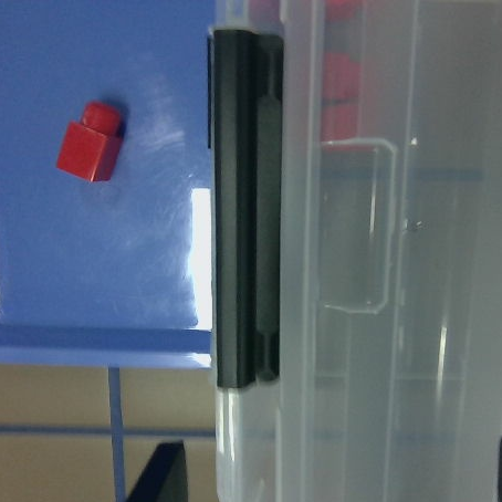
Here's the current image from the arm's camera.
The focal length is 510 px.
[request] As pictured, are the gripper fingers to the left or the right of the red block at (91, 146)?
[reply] right
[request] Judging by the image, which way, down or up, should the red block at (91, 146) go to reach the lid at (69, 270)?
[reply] down
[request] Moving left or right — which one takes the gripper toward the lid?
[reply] left
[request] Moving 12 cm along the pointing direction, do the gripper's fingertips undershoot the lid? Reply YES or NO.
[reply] YES.
